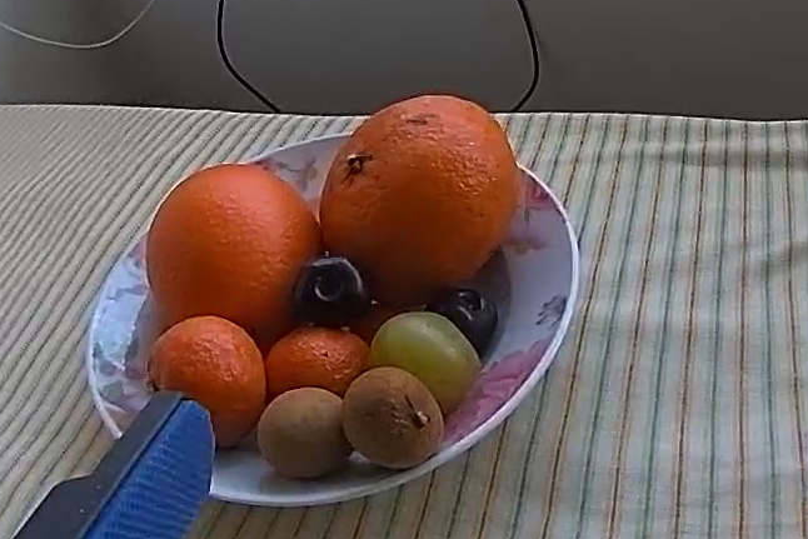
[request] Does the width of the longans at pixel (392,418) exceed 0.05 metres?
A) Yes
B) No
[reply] B)
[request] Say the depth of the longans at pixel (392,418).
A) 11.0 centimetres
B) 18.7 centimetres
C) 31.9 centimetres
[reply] B)
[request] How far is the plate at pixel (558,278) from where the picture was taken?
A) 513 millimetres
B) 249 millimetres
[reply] B)
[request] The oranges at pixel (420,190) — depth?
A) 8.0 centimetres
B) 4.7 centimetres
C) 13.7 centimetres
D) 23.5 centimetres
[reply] D)
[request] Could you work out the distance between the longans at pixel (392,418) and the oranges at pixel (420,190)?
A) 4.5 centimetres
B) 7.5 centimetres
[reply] B)
